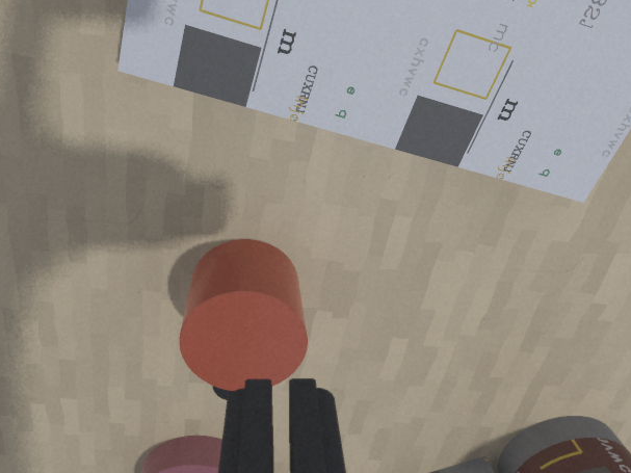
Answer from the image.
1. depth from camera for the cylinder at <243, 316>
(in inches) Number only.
7.0
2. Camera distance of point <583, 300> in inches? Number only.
9.8
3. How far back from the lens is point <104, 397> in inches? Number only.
9.7
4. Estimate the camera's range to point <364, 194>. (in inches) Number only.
8.2
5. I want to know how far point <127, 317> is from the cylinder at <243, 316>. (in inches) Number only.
3.1
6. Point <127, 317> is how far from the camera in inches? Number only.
8.8
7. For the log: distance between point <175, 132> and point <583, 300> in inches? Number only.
8.3
